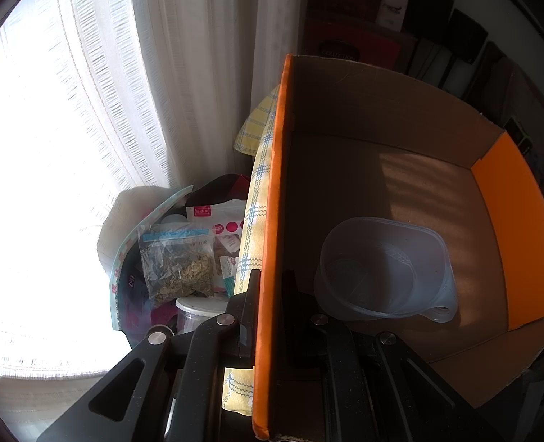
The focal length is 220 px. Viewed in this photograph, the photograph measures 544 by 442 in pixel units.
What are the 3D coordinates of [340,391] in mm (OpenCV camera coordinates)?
(18, 44, 43)

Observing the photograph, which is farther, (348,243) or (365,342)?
(348,243)

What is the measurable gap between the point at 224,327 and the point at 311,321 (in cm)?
3.1

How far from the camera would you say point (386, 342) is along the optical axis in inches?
2.38

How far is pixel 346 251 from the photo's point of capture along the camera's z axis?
0.16 m

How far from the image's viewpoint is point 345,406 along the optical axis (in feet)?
0.13

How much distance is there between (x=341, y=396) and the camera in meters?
0.04

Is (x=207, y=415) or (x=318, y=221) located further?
(x=318, y=221)

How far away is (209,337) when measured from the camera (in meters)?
0.06

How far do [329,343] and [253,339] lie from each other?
26 mm

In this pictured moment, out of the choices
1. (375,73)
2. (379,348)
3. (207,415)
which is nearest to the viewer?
(207,415)

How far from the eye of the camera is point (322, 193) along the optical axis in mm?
183

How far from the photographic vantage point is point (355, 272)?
6.23 inches

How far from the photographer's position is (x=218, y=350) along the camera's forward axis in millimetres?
60

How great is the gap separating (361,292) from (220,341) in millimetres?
121

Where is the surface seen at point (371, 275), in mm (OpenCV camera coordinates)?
(78, 42, 157)

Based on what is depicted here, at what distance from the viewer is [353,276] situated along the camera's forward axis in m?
0.16

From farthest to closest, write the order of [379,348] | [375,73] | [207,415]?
1. [375,73]
2. [379,348]
3. [207,415]

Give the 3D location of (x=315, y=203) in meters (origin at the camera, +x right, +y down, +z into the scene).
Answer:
(0.035, -0.015, 0.178)

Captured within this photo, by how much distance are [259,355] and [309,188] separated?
146 millimetres

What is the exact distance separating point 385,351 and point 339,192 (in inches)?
5.71
